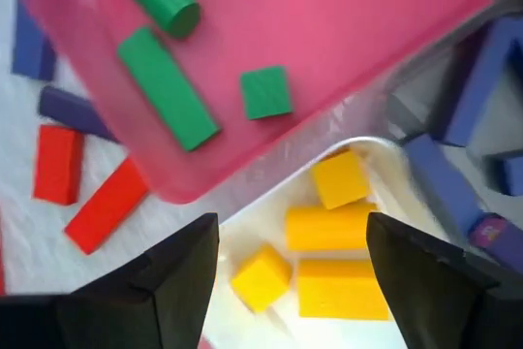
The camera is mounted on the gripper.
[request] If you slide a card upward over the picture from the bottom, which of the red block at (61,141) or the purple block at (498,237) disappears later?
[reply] the red block
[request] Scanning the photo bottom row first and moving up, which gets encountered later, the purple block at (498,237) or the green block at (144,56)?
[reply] the green block
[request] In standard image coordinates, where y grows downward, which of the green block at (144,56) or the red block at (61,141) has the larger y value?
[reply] the red block
